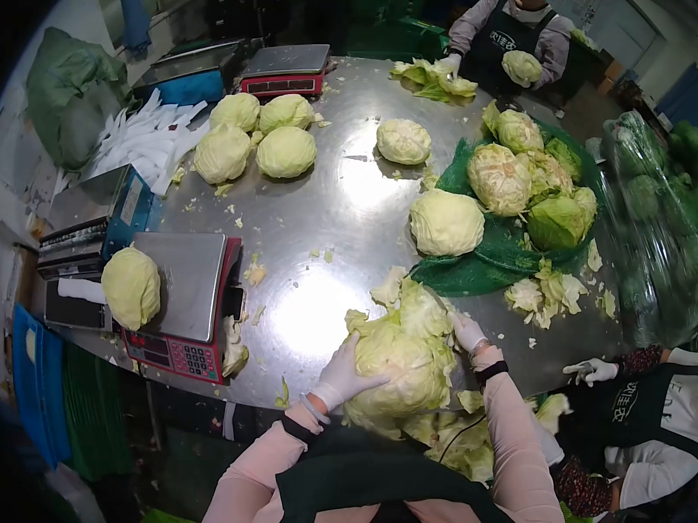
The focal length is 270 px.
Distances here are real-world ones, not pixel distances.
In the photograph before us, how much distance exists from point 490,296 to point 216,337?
0.637 metres

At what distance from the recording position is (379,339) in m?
0.475

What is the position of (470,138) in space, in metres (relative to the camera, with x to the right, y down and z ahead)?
(0.407, -0.425, 0.778)

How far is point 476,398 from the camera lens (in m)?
0.502

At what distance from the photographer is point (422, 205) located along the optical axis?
0.582 m

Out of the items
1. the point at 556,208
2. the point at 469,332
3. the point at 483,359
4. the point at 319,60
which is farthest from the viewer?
the point at 319,60

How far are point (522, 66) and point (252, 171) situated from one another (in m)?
1.042

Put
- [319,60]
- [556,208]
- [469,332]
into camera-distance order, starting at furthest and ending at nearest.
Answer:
[319,60]
[556,208]
[469,332]

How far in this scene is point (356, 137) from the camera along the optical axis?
2.430 ft

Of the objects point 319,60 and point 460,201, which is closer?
point 460,201

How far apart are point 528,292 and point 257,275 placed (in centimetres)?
68.6

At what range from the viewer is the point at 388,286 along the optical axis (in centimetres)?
58.5

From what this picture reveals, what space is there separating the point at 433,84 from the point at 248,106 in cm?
67.6

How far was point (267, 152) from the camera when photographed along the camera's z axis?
2.061 ft

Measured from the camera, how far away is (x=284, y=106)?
0.653m

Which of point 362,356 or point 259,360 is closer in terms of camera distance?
point 362,356

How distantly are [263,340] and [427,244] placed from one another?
41.6 cm

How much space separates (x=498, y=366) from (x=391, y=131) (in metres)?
0.621

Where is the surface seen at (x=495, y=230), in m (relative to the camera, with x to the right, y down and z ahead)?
(0.386, -0.083, 0.634)

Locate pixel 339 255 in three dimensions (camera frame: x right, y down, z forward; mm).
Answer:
(-21, -13, 613)

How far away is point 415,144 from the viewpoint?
0.659m

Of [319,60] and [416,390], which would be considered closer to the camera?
[416,390]

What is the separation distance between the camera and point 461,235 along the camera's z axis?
0.549 metres
